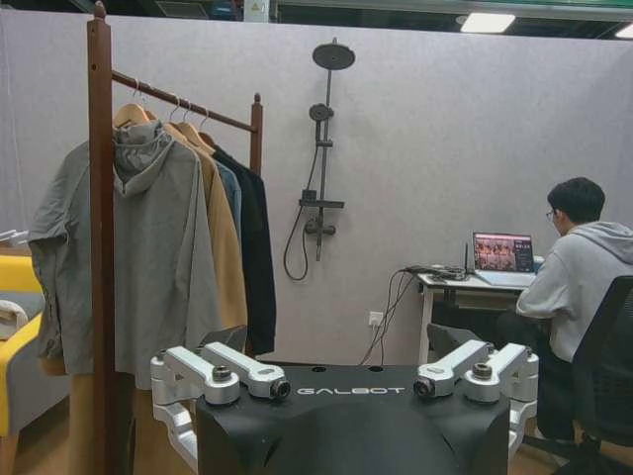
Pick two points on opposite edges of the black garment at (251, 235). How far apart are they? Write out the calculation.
True span: about 63.9 cm
Edge pixels: (237, 161), (273, 349)
Span in the image = sqrt((273 - 237)^2 + (349 - 161)^2) = 191 px
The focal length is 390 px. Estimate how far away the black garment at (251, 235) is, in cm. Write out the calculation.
Distance = focal length * true span / span in the image = 390 * 63.9 / 191 = 130.5 cm
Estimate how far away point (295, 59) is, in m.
2.361
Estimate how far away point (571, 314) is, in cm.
147.2
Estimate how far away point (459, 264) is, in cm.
245.7
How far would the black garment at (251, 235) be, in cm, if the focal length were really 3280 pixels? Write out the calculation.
Distance = focal length * true span / span in the image = 3280 * 63.9 / 191 = 1097.3 cm
